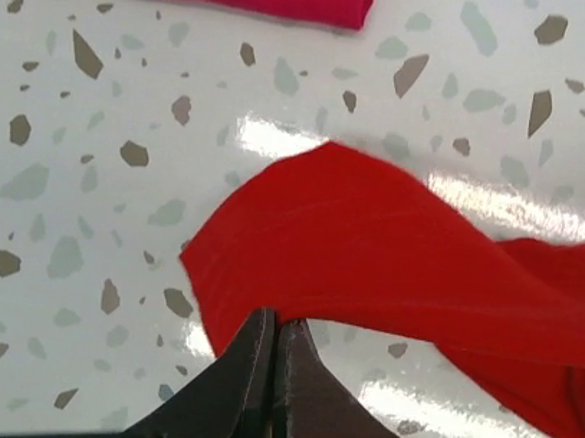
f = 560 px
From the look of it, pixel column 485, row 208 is 12.1 in from the camera.
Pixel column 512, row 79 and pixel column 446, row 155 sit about 2.2 in from each other.
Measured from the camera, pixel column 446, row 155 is 12.2 in away.
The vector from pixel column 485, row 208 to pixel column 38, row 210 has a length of 10.5 in.
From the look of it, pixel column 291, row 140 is 12.7 in from the camera.
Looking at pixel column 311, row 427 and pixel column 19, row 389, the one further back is pixel column 19, row 389.
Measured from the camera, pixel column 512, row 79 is 12.0 in away.
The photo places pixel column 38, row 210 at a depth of 13.7 in.
